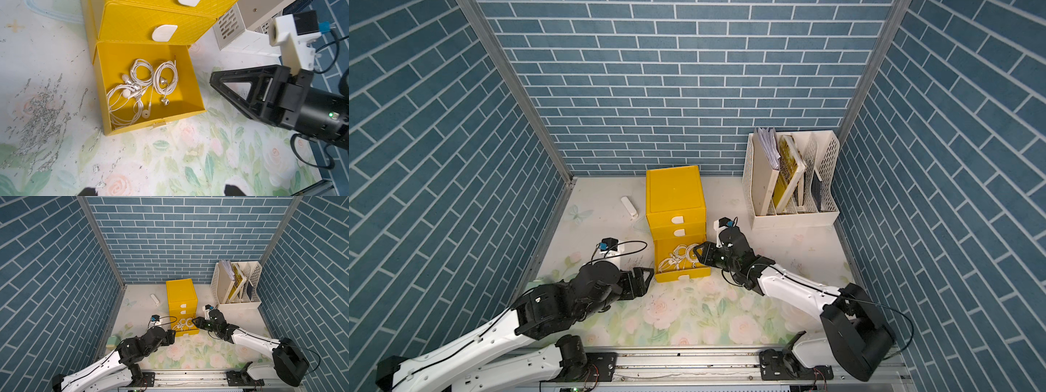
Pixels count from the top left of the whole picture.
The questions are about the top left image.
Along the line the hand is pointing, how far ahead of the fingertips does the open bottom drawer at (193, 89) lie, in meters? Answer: The open bottom drawer at (193, 89) lies ahead of the gripper tips, along the gripper axis, by 0.251 m.
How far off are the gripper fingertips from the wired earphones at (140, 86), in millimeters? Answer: The Euclidean distance from the gripper fingertips to the wired earphones at (140, 86) is 239 mm.
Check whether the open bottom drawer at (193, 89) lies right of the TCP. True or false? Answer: True.
